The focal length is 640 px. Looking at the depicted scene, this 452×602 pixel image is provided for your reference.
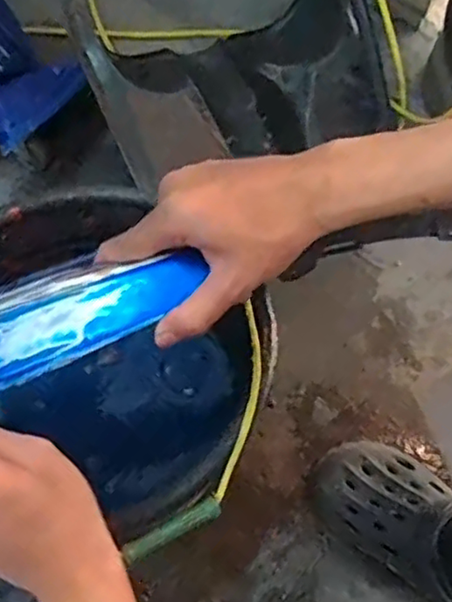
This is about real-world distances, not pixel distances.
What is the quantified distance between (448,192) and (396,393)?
1.542 ft

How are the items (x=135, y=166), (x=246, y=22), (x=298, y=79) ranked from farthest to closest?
(x=246, y=22), (x=298, y=79), (x=135, y=166)

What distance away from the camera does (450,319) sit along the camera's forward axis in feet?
2.729

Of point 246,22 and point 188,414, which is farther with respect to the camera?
point 246,22

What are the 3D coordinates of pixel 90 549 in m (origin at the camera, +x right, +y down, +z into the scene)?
(-0.077, 0.140, 0.351)

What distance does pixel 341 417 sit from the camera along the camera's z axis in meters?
0.764

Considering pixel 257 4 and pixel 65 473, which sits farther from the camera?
pixel 257 4

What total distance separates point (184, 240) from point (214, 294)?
3.6cm

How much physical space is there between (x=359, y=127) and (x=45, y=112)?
1.434 feet

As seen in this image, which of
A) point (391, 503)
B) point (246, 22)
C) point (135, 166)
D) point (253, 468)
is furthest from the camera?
point (246, 22)

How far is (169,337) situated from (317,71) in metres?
0.664

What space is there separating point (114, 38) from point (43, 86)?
0.896ft

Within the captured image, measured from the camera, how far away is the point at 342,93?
93.7 cm

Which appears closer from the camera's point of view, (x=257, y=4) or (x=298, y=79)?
(x=298, y=79)

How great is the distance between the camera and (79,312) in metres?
0.395

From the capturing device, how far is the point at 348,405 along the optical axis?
2.518ft

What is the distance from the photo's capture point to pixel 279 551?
69.6 centimetres

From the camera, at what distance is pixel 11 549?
351 mm

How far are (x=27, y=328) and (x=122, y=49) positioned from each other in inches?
30.66

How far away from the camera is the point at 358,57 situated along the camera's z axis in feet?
3.065

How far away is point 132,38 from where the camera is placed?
106.0 centimetres

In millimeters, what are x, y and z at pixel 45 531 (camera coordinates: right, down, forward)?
(-100, 128, 346)

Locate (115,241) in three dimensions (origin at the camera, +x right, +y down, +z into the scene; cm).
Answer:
(-6.9, -3.7, 40.7)
